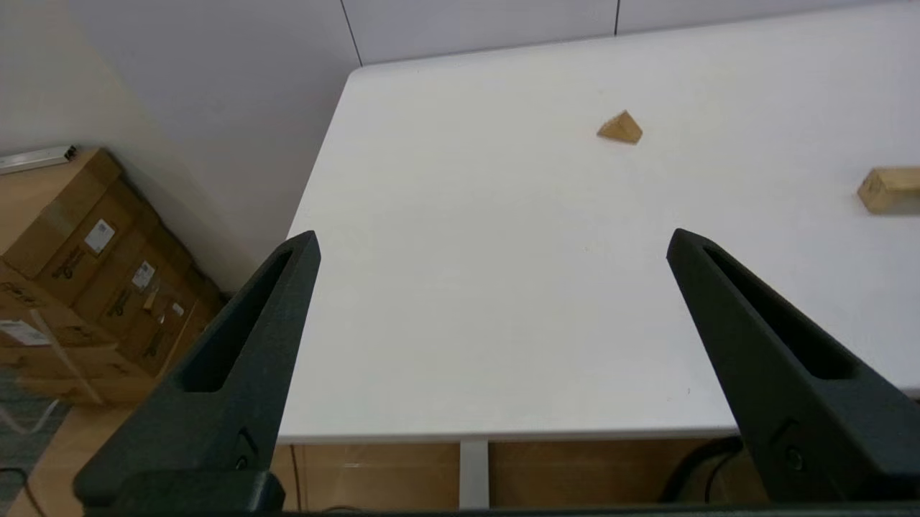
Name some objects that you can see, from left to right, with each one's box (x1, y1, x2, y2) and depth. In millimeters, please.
1. silver metal bar: [0, 146, 77, 175], 857 mm
2. brown cardboard box: [0, 149, 121, 279], 778 mm
3. brown cardboard box: [0, 306, 114, 347], 877 mm
4. brown cardboard box: [0, 345, 147, 379], 968 mm
5. brown cardboard box: [0, 260, 55, 309], 787 mm
6. brown cardboard box: [17, 377, 159, 405], 1076 mm
7. brown cardboard box: [35, 180, 142, 307], 818 mm
8. brown cardboard box: [73, 203, 159, 322], 853 mm
9. brown cardboard box: [97, 225, 175, 340], 968 mm
10. brown cardboard box: [125, 236, 203, 376], 1010 mm
11. brown cardboard box: [165, 269, 220, 371], 1176 mm
12. brown cardboard box: [185, 266, 210, 304], 1138 mm
13. wooden triangular block: [597, 110, 643, 144], 529 mm
14. wooden block: [857, 167, 920, 213], 402 mm

